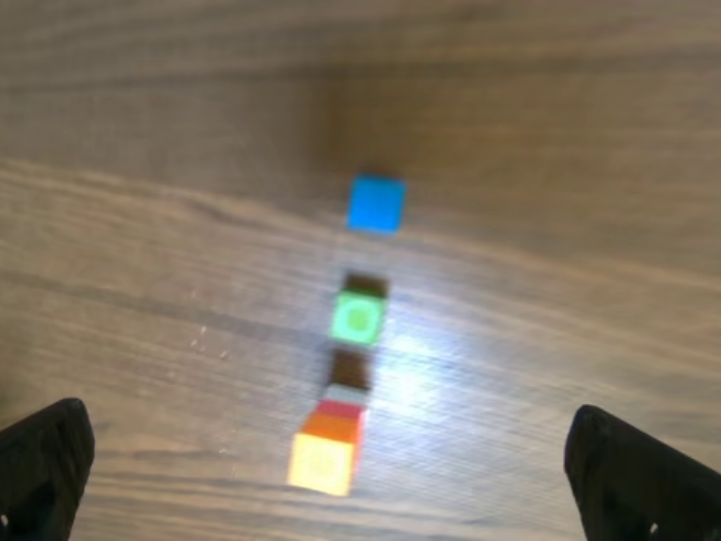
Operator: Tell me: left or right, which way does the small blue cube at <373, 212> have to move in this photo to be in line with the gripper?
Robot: left
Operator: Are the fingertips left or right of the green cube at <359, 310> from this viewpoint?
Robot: left
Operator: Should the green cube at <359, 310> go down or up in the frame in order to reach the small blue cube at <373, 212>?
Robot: up
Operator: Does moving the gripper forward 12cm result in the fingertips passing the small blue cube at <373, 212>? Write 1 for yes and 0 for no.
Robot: 0
